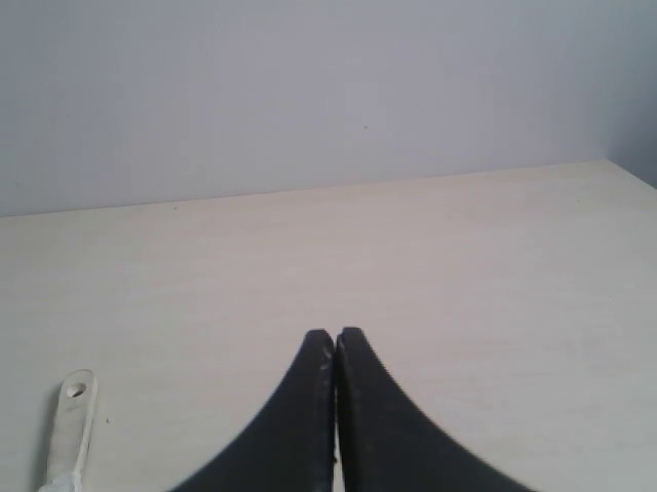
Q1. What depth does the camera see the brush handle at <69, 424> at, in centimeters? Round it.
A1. 35 cm

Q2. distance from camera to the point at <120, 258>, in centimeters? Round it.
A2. 55 cm

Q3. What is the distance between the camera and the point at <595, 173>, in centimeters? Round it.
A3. 67 cm

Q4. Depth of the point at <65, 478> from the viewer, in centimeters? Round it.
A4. 32 cm

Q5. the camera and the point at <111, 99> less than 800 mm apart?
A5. Yes

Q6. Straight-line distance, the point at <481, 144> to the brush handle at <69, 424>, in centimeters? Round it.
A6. 55 cm

